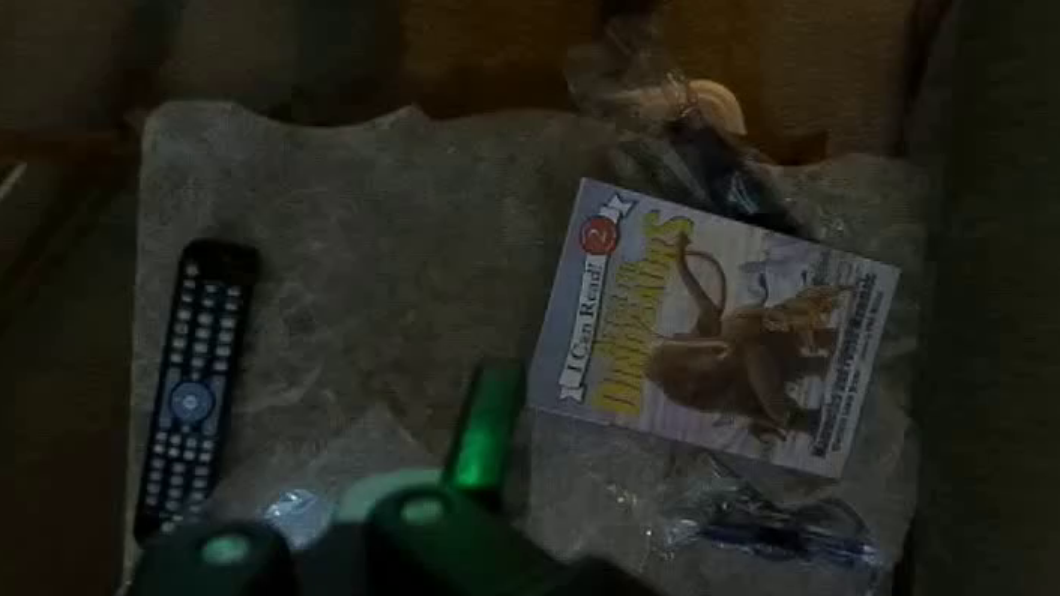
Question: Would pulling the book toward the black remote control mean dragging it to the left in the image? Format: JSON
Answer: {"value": "yes"}

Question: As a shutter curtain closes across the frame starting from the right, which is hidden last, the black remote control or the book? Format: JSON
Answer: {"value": "the black remote control"}

